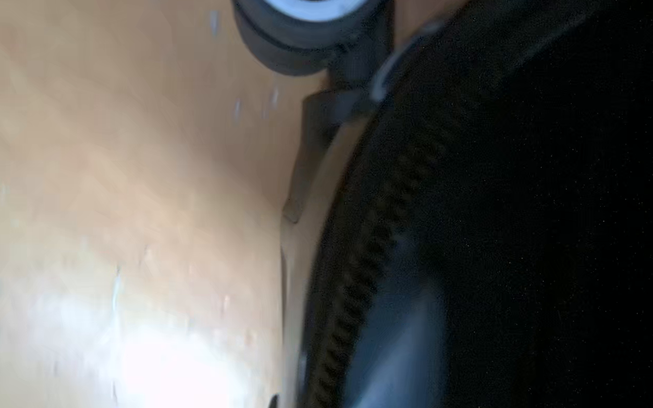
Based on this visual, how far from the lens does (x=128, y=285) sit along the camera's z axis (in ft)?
0.472

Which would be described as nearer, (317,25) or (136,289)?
(317,25)

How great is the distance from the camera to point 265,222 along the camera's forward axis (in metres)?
0.161

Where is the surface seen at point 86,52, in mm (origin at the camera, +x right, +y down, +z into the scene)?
(-95, -56, 128)

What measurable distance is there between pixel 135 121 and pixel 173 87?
21mm

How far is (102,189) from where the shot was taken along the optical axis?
135 millimetres

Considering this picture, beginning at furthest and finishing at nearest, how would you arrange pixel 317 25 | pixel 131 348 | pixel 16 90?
pixel 131 348 > pixel 16 90 > pixel 317 25

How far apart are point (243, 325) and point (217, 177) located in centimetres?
6.8

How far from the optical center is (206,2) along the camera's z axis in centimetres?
14.0

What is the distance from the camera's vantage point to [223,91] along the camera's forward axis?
0.147 m

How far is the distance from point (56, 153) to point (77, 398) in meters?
0.103

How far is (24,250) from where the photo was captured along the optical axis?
129 millimetres

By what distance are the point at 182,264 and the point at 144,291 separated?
20mm

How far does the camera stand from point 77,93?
0.421 feet

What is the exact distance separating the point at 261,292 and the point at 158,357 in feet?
0.180

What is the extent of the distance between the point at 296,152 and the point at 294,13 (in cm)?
7.3

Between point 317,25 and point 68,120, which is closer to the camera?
point 317,25

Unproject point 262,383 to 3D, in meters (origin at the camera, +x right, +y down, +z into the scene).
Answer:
(-0.032, 0.084, 0.171)

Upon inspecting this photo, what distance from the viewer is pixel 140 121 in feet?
0.451

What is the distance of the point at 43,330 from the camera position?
13.5 centimetres

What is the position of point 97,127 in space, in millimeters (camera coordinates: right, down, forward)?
(-94, -29, 132)

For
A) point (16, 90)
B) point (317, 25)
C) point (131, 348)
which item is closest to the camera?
point (317, 25)

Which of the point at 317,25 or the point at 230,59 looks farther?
the point at 230,59
